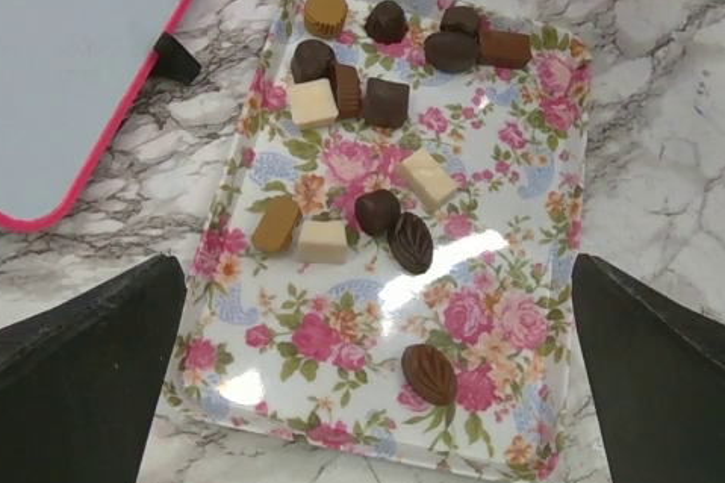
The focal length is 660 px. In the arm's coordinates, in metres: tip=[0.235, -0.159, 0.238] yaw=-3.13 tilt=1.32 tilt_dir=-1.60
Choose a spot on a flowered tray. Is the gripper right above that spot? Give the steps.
Flowered tray: at (286, 359)
Going straight down, the gripper lands at: (322, 403)
Offset right in the picture ~ -0.021 m
Offset up in the picture ~ 0.022 m
Picture right, in the arm's axes = (cos(yaw), sin(yaw)) = (cos(-3.13), sin(-3.13)) = (-1.000, -0.012)
Picture up, in the arm's axes = (-sin(yaw), cos(yaw)) = (0.012, -1.000)
Move = offset right * picture right + offset up * picture up = -0.021 * (-1.000, -0.012) + 0.022 * (0.012, -1.000) = (0.021, -0.022) m
Target = tip + move = (0.235, -0.159) + (0.021, -0.022) = (0.256, -0.181) m
Length of the move = sqrt(0.021**2 + (-0.022)**2) = 0.030 m
Lined up (within 0.02 m)? 0.030 >= 0.02, so no
